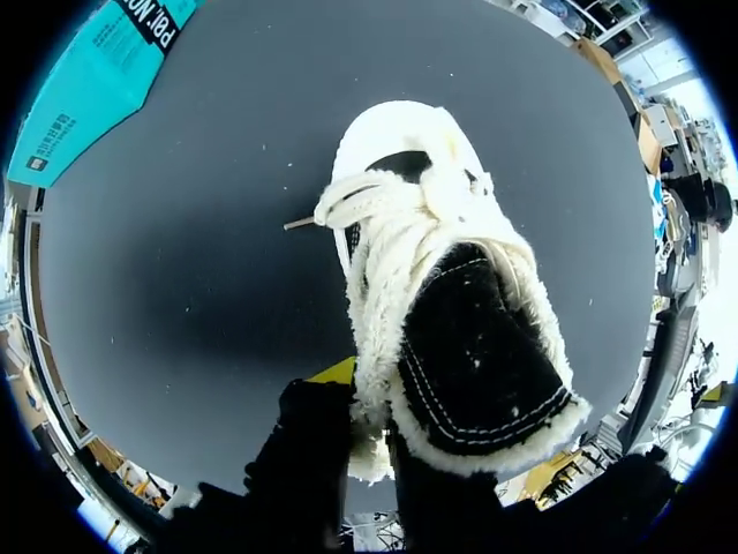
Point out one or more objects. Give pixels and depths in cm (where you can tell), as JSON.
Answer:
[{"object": "shoe", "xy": [450, 290], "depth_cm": 7.1}, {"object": "teal box", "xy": [93, 81]}]

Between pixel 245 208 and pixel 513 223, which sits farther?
pixel 513 223

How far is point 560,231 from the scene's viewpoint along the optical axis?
6.91 inches

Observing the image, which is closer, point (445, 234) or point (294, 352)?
point (445, 234)

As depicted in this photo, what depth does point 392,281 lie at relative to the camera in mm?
71

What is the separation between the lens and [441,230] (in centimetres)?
7.3

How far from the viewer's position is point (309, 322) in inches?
6.15

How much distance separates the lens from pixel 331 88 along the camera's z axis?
0.148 meters

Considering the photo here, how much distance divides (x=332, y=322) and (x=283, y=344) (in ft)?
0.128

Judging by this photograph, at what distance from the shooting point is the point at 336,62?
0.481ft

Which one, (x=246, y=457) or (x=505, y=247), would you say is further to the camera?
(x=246, y=457)

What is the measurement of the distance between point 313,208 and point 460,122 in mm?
134

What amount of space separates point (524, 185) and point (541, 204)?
0.082ft

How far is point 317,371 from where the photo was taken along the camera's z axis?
15.9cm

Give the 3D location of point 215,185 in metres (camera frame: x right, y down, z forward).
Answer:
(-0.114, -0.062, 0.143)

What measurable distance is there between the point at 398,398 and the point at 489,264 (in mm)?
54

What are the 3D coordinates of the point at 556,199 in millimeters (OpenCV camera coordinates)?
(174, -68, 174)

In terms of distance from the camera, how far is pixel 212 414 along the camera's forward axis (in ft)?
0.494
